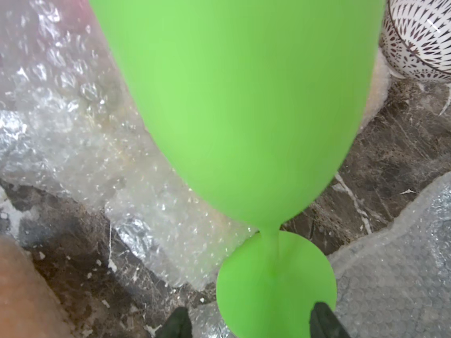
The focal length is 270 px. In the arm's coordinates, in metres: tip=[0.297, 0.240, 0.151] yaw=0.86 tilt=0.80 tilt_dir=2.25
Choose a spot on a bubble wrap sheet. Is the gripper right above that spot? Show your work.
Bubble wrap sheet: pixel (447, 313)
Spot straight below the gripper: (220, 285)
Gap right in the image ~ 0.212 m
Gap up in the image ~ -0.022 m
Image right, in the arm's axes = (cos(yaw), sin(yaw)) = (cos(0.86), sin(0.86)) = (0.652, 0.758)
Image up, in the arm's axes = (-sin(yaw), cos(yaw)) = (-0.758, 0.652)
Move = gap right * image right + gap up * image up = 0.212 * (0.652, 0.758) + (-0.022) * (-0.758, 0.652) = (0.155, 0.146) m
Goal = tip + move = (0.297, 0.240) + (0.155, 0.146) = (0.452, 0.386) m
Distance to move = sqrt(0.155**2 + 0.146**2) = 0.213 m
Lined up (within 0.02 m)? 0.213 >= 0.02, so no
